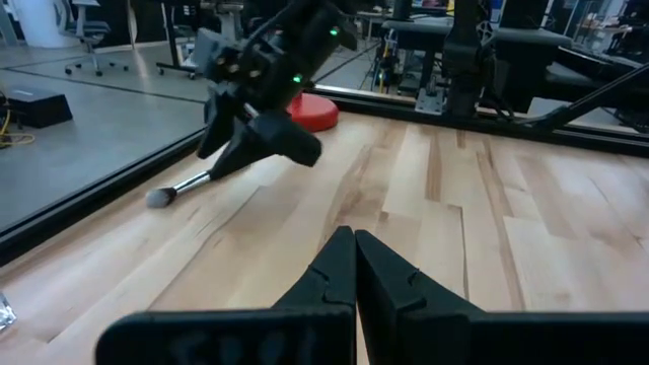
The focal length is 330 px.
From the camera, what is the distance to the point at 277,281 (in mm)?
264

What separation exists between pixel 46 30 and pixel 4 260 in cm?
543.2

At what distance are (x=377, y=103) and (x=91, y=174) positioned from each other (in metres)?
2.02

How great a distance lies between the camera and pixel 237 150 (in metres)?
0.35

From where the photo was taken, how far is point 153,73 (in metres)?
4.02

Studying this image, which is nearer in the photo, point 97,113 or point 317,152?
point 317,152

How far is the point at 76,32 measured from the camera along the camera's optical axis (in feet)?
12.84

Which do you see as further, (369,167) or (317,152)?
(369,167)

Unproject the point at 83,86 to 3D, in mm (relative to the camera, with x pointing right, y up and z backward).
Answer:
(-2556, 1036, -3406)

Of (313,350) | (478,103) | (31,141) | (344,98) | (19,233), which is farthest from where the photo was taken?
(31,141)

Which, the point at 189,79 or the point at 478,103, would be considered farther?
the point at 189,79

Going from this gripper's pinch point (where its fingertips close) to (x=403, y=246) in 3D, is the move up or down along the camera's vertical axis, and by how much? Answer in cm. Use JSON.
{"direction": "down", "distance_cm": 3.9}

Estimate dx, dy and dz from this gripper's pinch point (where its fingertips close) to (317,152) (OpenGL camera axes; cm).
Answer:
(-1.9, 5.0, -20.5)

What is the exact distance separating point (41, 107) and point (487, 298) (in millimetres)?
3305

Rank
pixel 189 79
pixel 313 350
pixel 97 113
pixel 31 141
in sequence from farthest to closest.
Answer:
pixel 189 79 > pixel 97 113 > pixel 31 141 > pixel 313 350

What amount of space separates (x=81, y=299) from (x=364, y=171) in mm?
322

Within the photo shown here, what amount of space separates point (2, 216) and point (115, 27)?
3.38 metres

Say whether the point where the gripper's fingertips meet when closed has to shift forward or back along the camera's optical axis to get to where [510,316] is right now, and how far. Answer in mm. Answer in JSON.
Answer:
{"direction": "back", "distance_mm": 73}

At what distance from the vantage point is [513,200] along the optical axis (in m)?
0.40

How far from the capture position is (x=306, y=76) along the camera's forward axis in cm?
33.1

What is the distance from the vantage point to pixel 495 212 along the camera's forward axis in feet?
1.22

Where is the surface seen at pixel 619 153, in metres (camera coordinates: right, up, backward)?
(0.495, 0.054, -0.551)

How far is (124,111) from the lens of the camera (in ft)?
9.57

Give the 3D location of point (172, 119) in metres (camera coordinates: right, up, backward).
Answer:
(-1.335, 0.574, -2.825)

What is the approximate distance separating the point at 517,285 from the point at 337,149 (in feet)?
0.98

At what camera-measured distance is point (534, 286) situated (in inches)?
10.87

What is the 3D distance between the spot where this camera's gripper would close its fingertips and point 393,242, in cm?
21.6
